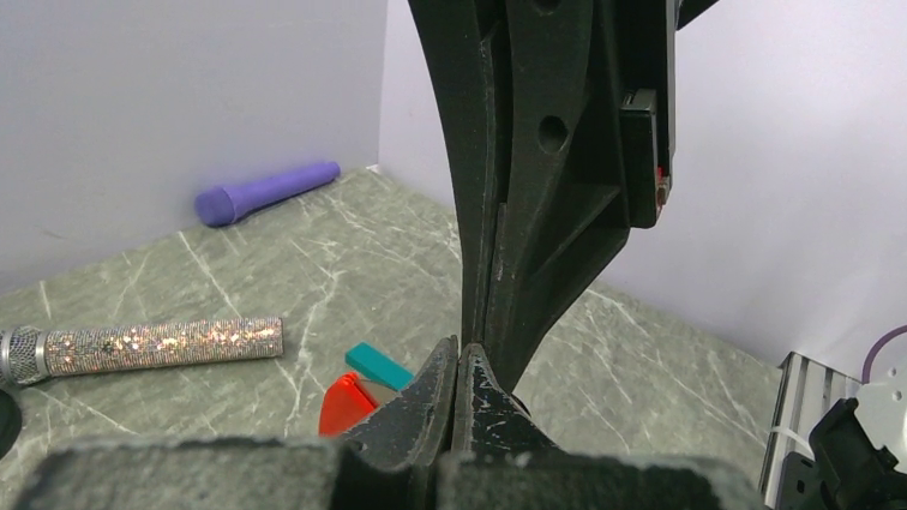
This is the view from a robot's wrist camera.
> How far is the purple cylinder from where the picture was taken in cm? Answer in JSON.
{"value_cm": 65.3}
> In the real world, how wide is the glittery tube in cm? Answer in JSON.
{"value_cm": 3.8}
